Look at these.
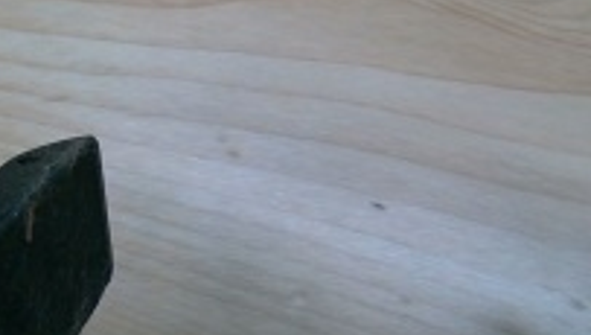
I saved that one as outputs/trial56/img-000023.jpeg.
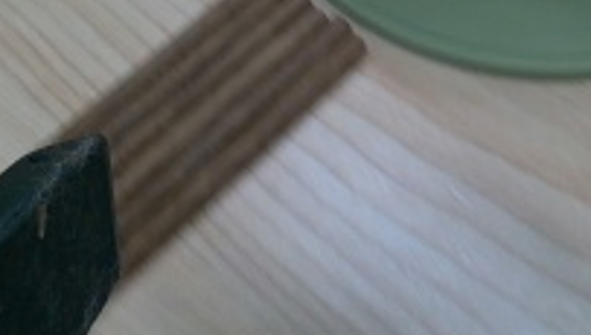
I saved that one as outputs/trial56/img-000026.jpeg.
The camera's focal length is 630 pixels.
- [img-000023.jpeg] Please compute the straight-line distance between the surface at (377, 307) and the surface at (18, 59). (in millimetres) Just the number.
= 98
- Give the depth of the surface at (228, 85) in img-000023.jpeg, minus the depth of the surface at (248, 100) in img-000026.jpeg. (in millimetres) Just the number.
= -21
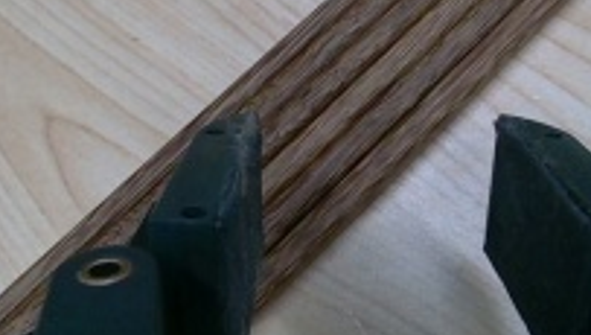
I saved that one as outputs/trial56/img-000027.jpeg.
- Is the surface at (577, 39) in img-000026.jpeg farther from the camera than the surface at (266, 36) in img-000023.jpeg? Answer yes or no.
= yes
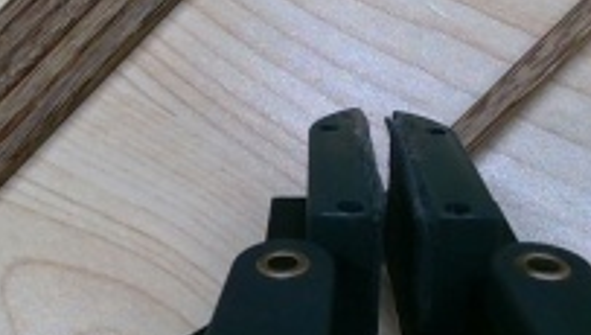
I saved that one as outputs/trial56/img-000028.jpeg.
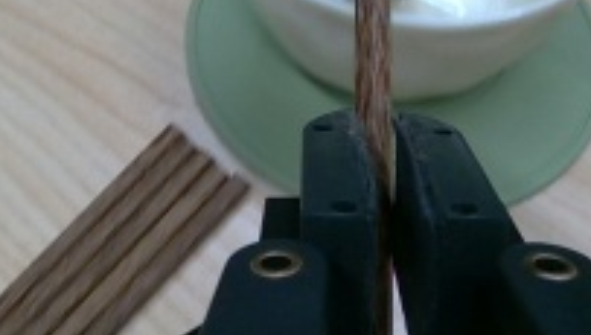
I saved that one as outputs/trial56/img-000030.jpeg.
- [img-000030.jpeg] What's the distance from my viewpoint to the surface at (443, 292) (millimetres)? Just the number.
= 78
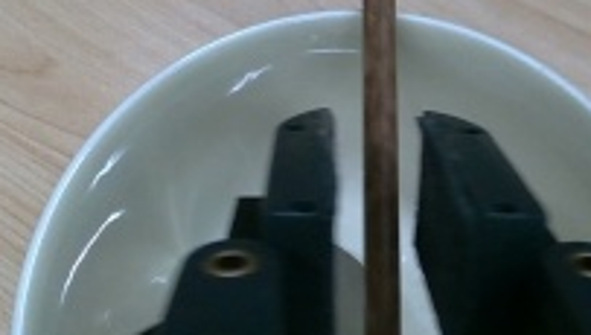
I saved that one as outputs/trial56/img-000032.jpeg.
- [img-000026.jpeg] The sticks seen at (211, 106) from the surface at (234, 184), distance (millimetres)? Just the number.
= 22
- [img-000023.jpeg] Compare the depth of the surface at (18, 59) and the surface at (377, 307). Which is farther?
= surface at (18, 59)
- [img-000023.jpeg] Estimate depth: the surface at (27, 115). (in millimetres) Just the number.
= 139
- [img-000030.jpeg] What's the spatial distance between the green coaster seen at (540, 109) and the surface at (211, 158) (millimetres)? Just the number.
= 117
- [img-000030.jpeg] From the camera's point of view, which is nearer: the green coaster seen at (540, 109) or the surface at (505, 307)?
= surface at (505, 307)
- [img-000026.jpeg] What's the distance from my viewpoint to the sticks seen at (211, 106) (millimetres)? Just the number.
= 162
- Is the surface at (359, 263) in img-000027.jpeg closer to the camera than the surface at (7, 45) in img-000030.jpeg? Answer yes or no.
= yes
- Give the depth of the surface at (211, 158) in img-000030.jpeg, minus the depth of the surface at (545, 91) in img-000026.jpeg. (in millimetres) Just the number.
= 37
